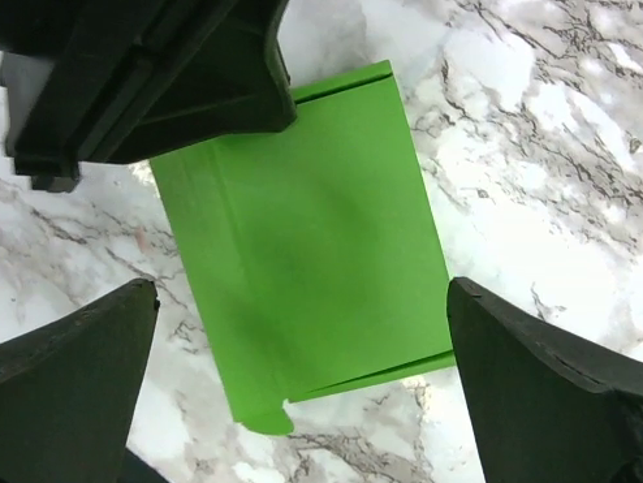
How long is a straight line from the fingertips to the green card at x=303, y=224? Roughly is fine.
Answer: The fingertips are 7 cm from the green card at x=303, y=224.
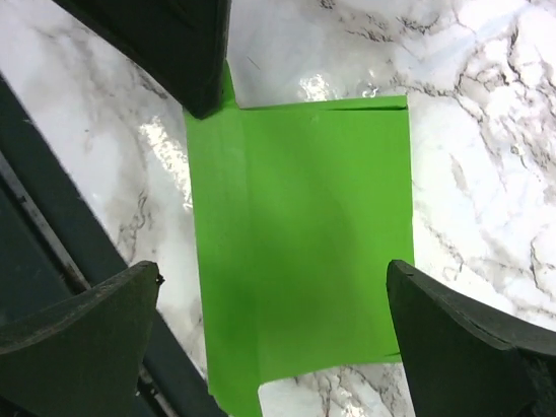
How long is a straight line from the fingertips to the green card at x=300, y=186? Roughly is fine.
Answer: The fingertips are 5 cm from the green card at x=300, y=186.
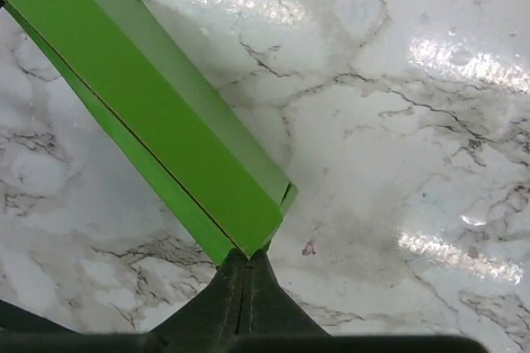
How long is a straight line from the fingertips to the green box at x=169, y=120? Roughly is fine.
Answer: The fingertips are 5 cm from the green box at x=169, y=120.
